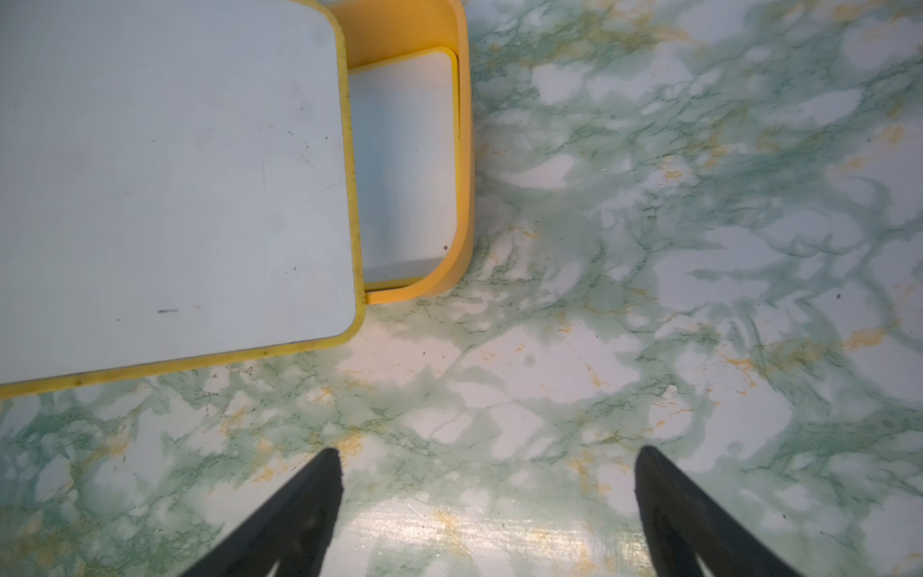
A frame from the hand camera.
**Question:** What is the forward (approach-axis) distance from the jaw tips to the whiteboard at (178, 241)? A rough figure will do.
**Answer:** Looks like 11 cm.

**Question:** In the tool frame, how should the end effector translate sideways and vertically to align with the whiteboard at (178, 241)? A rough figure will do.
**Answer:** Go 17 cm left and 3 cm up.

